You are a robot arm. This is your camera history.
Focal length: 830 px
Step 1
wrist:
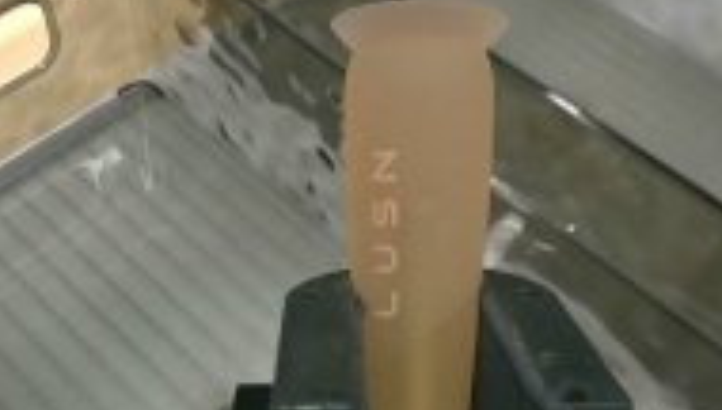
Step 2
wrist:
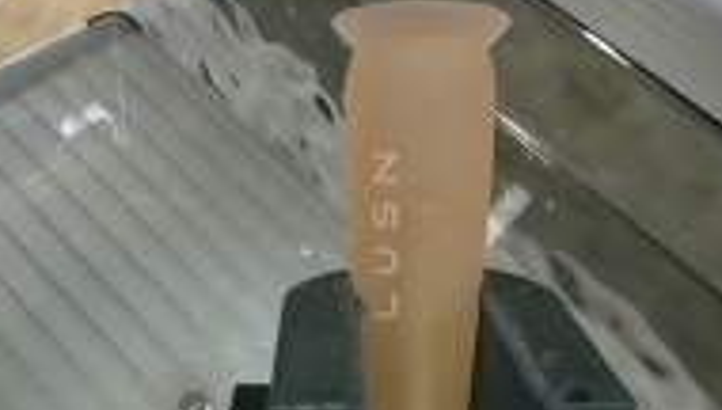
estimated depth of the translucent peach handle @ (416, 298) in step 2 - 3 in
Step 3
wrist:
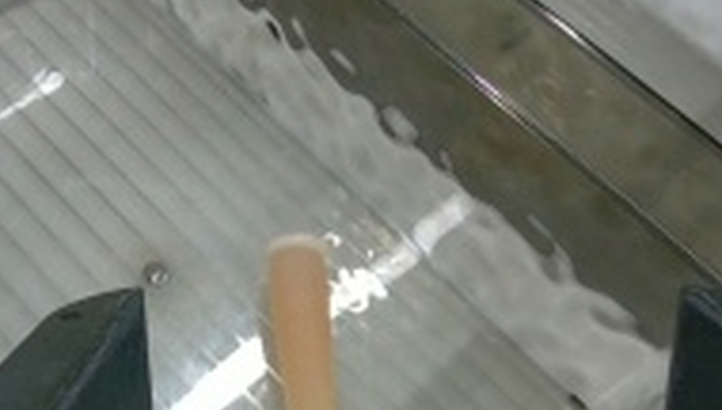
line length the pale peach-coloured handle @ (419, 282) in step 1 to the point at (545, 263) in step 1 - 6 in
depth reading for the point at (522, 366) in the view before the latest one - 3 in
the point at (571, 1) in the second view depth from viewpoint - 13 in
